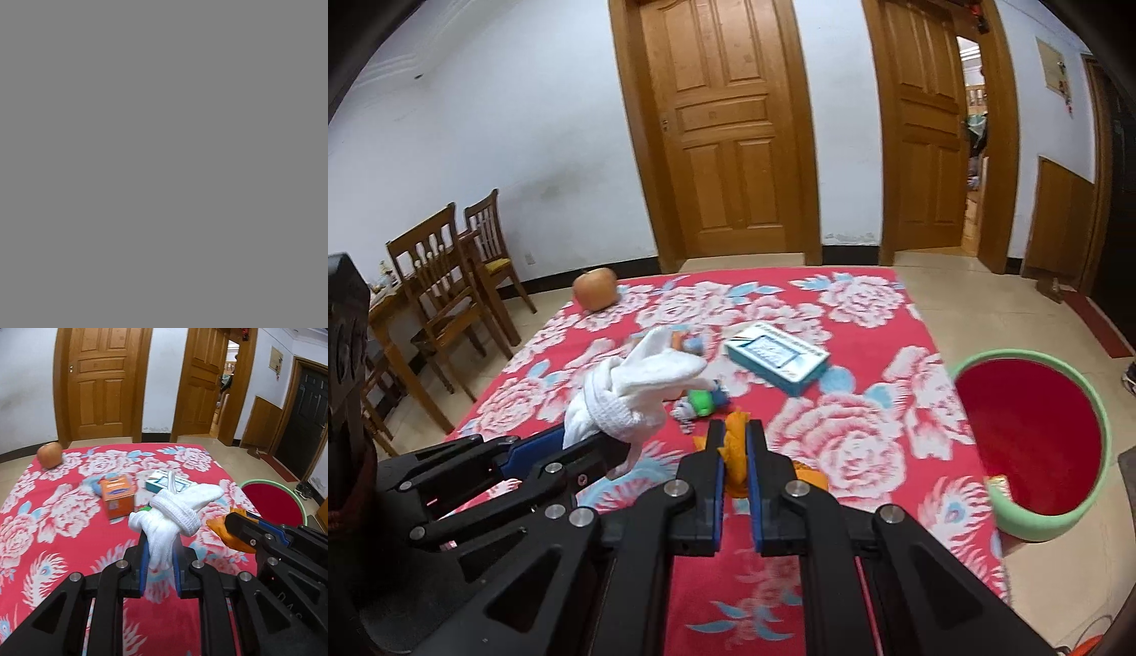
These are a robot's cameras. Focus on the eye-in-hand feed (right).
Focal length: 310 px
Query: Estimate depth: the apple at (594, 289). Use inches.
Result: ~16.3 inches.
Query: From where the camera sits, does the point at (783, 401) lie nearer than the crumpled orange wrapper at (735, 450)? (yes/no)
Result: No.
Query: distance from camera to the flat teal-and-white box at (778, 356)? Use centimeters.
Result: ~27.2 centimeters.
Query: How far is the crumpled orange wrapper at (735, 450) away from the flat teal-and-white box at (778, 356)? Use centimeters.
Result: ~17.3 centimeters.
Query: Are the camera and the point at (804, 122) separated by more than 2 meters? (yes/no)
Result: No.
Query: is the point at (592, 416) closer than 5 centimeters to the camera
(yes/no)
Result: No.
